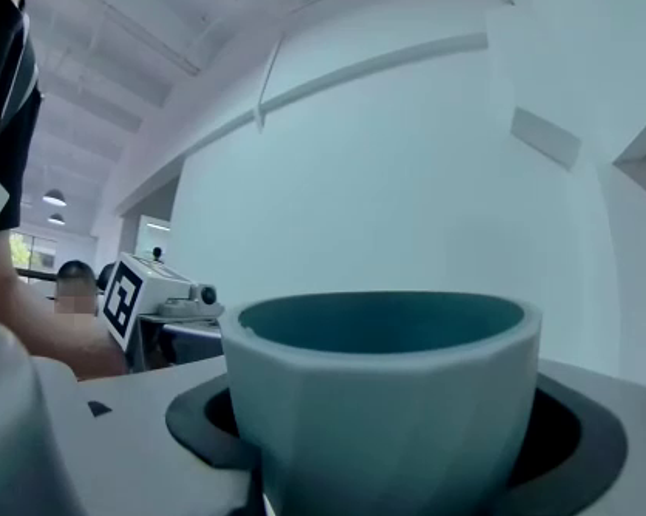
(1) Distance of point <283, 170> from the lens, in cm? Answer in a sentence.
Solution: From the viewpoint of this photo, point <283, 170> is 109.9 centimetres away.
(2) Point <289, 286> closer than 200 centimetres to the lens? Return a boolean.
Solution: True
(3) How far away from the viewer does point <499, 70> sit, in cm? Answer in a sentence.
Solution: Relative to the camera, point <499, 70> sits at a depth of 45.7 centimetres.
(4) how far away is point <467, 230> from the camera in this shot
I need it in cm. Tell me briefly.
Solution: Point <467, 230> sits 60.3 centimetres from the camera.
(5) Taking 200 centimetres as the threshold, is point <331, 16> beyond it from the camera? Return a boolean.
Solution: False
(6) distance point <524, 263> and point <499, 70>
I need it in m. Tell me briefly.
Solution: The estimated distance from point <499, 70> to point <524, 263> is 0.641 metres.
